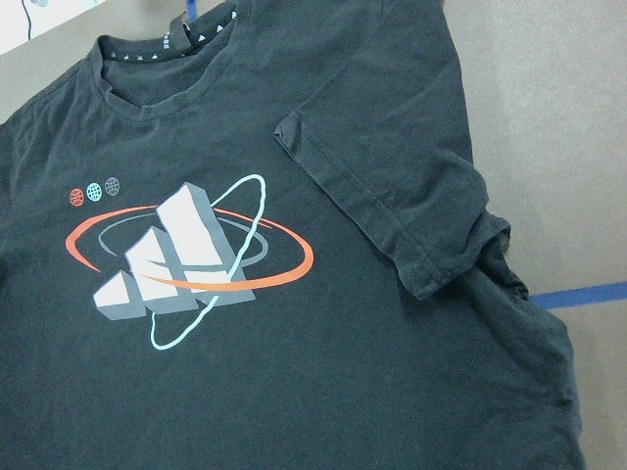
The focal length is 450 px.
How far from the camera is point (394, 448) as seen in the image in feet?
0.939

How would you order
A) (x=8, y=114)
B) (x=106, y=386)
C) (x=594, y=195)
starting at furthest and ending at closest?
(x=8, y=114) > (x=106, y=386) > (x=594, y=195)

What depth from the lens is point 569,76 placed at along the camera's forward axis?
0.991ft

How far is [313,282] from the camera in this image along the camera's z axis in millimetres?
336

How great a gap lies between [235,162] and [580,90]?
261mm

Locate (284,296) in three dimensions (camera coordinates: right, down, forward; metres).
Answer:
(-0.023, 0.047, 0.343)

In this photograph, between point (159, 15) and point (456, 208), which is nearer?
point (456, 208)

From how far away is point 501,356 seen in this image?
0.909ft

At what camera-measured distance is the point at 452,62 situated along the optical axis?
0.321 metres

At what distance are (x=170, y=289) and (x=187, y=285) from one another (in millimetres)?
17

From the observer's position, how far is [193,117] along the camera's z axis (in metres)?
0.415

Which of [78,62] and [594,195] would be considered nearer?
[594,195]

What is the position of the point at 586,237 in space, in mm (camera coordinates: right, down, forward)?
(166, 2, 276)

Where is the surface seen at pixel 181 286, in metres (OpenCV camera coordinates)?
(-0.112, 0.045, 0.381)

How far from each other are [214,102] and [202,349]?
217 mm

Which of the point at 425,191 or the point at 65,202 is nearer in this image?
the point at 425,191

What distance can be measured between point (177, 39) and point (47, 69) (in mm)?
207

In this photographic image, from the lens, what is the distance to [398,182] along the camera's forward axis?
1.040 feet

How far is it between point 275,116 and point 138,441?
11.25 inches

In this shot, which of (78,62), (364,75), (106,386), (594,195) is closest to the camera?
(594,195)

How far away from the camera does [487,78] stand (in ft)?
1.060

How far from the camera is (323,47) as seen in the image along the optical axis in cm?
38.0

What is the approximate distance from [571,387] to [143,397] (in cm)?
30.9
